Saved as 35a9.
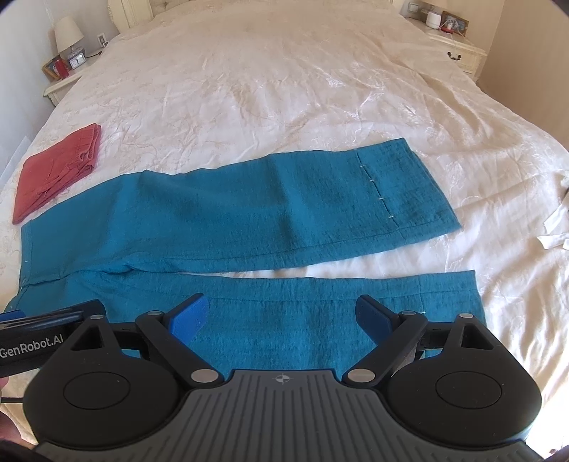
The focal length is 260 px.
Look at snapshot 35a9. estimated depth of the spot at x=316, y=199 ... 43.9 cm
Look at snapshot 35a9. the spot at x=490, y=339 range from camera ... 6.4 cm
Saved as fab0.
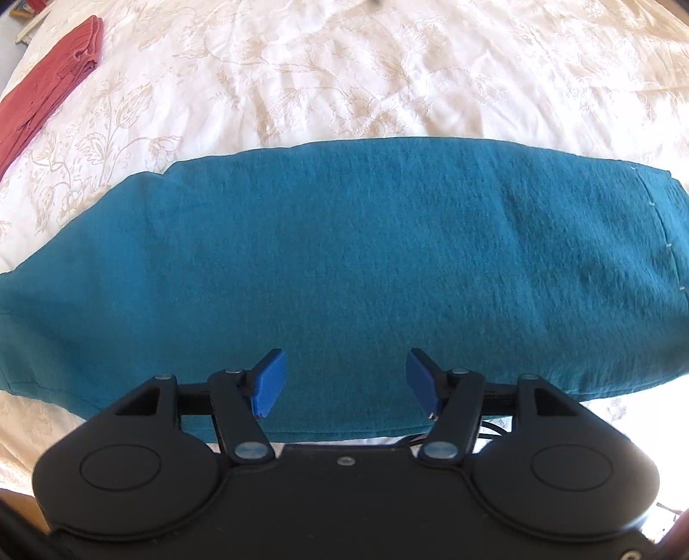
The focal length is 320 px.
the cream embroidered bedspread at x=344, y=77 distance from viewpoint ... 26.7 cm
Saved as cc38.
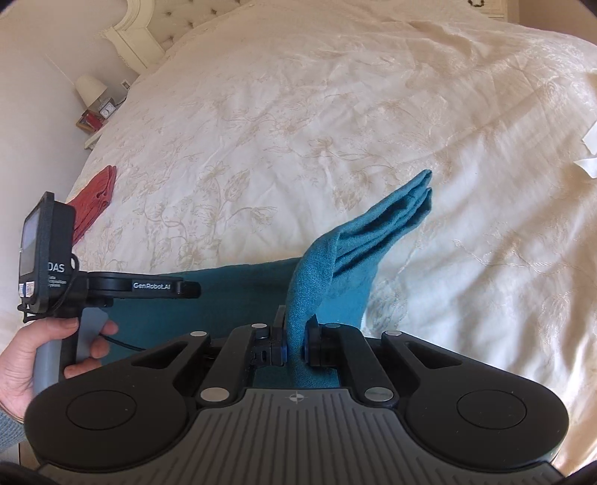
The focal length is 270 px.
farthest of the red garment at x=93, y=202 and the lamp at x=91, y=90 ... the lamp
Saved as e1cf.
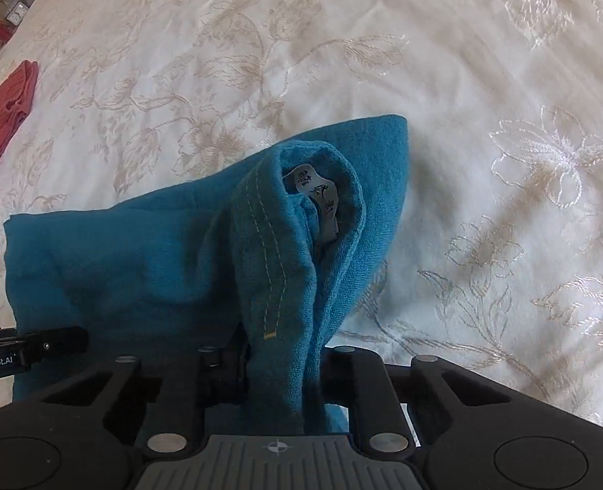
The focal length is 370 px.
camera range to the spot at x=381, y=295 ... 17.4 cm
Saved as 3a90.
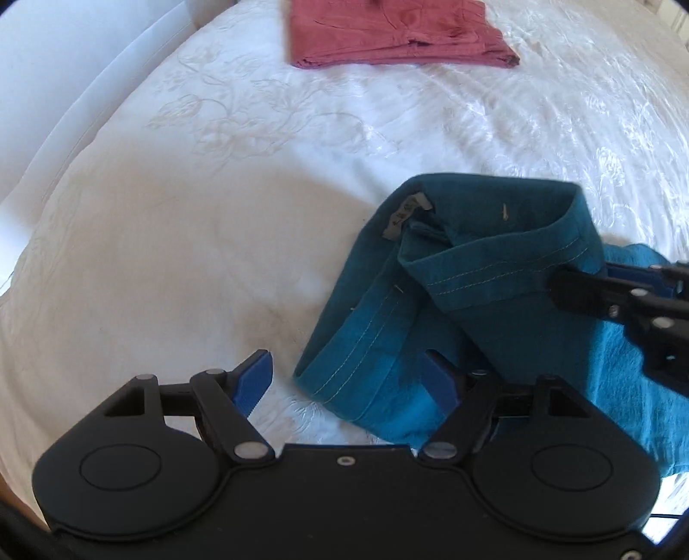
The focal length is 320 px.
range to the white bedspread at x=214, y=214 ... 23.9 cm
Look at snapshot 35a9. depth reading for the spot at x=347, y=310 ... 34.1 cm
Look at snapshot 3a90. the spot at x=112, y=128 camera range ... 26.0 cm
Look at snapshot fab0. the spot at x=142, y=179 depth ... 24.4 cm
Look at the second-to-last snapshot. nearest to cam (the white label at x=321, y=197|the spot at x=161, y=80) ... the white label at x=321, y=197
